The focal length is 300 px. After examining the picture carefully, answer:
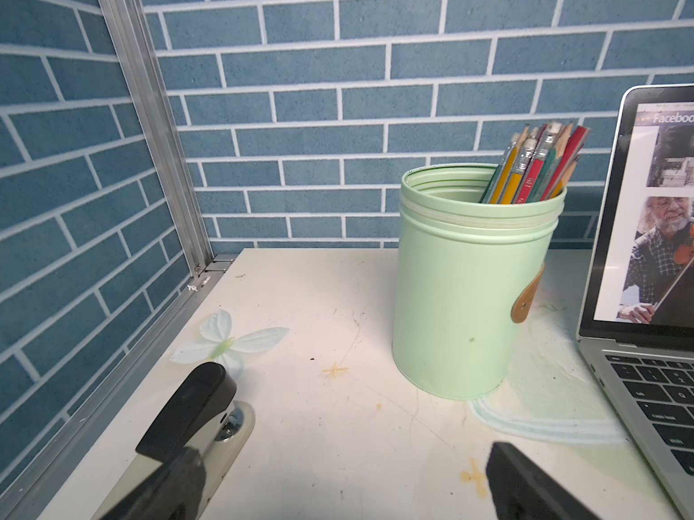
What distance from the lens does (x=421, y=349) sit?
24.0cm

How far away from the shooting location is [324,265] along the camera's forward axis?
440 mm

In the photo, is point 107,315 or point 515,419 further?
point 107,315

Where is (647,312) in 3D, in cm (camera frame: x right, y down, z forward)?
(27.6, 4.5, 27.5)

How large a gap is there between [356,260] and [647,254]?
0.310 metres

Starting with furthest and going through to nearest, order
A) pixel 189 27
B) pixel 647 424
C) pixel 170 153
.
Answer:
1. pixel 170 153
2. pixel 189 27
3. pixel 647 424

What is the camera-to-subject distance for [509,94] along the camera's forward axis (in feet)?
1.294

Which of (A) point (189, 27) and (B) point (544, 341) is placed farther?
(A) point (189, 27)

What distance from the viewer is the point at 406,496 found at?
18.6 cm

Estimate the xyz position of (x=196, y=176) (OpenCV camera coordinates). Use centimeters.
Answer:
(-23.7, -12.1, 48.0)

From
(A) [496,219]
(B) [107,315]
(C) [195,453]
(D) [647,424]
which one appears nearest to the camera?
(C) [195,453]

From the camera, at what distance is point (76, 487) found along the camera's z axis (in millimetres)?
200

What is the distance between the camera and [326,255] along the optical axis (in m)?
0.468

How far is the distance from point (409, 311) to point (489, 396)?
97 millimetres

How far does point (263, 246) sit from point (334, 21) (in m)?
0.314

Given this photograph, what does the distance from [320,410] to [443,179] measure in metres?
0.209

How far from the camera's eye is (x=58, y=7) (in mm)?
314

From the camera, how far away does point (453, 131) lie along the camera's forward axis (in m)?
0.419

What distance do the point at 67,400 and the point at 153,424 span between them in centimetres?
21.5

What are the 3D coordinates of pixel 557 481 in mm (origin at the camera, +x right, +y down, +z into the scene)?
(140, 137, 192)

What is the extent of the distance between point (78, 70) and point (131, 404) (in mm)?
329

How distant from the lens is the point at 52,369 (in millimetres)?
286

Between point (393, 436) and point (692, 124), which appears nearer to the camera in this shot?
point (393, 436)
